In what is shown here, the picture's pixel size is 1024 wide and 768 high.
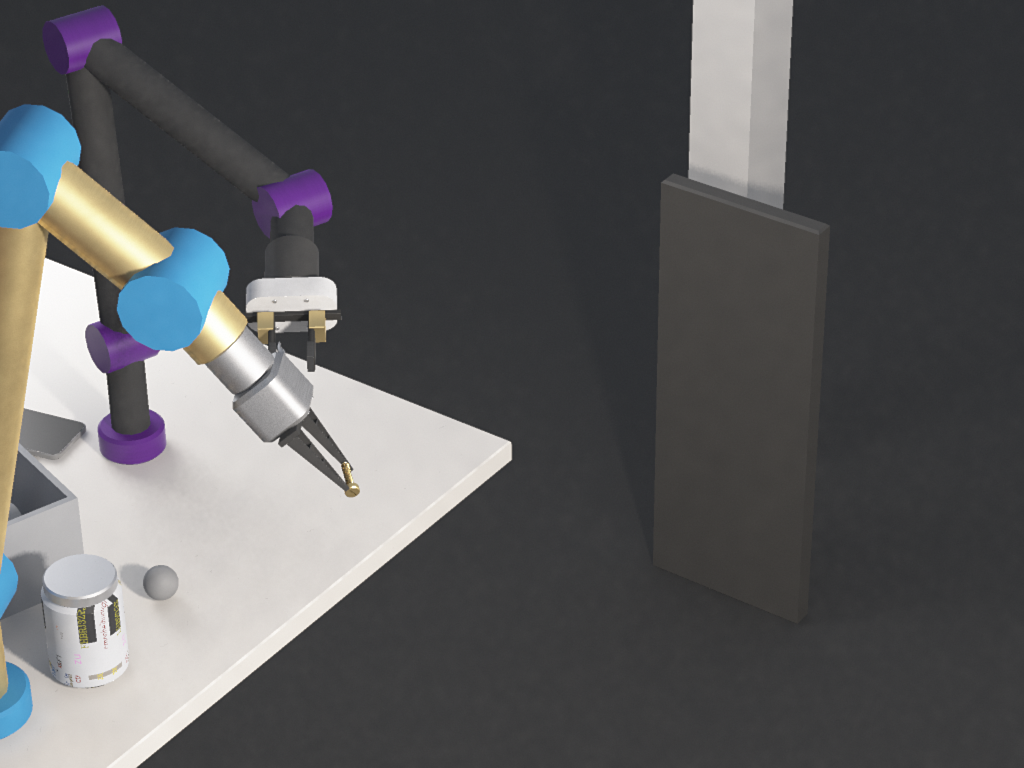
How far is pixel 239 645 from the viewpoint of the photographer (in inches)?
127.56

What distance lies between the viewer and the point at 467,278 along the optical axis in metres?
5.532

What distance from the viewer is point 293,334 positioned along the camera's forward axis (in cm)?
537.3

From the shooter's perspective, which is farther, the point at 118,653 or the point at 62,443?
the point at 62,443

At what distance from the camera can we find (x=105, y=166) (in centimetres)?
333.9

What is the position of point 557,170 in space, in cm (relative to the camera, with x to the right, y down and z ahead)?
(9.1, -42.8, 587.4)

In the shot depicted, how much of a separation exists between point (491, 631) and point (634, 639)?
22.7cm

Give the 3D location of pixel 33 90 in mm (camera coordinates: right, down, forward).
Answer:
(-1009, -619, 6181)

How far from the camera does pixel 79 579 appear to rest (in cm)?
313.6

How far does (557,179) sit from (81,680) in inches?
111.37

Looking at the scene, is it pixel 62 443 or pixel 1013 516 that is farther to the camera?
pixel 1013 516

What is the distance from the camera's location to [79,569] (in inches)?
124.04

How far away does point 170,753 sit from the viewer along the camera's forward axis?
14.440ft

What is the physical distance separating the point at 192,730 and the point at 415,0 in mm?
2506

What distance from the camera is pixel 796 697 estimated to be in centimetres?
449.7

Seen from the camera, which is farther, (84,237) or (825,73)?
(825,73)

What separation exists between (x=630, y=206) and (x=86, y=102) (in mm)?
2557
